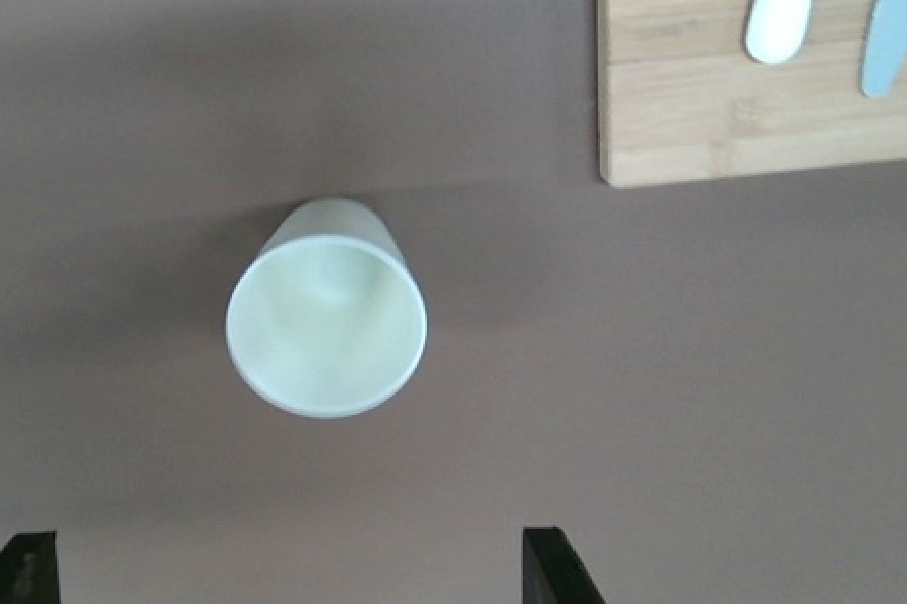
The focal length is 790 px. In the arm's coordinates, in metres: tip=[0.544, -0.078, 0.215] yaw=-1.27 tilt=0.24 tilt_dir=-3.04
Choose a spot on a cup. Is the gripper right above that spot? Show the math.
Cup: at (330, 273)
Where the gripper would land: (336, 219)
Offset right in the picture ≈ -0.003 m
Offset up in the picture ≈ -0.026 m
Picture right, in the arm's axes = (cos(yaw), sin(yaw)) = (cos(-1.27), sin(-1.27)) = (0.296, -0.955)
Picture up, in the arm's axes = (-sin(yaw), cos(yaw)) = (0.955, 0.296)
Move = offset right × picture right + offset up × picture up = -0.003 × (0.296, -0.955) + (-0.026) × (0.955, 0.296) = (-0.026, -0.005) m
New position = tip + move = (0.544, -0.078) + (-0.026, -0.005) = (0.518, -0.083) m
Distance to move = √((-0.026)² + (-0.005)²) = 0.026 m
Lined up (within 0.02 m)? 0.026 ≥ 0.02, so no
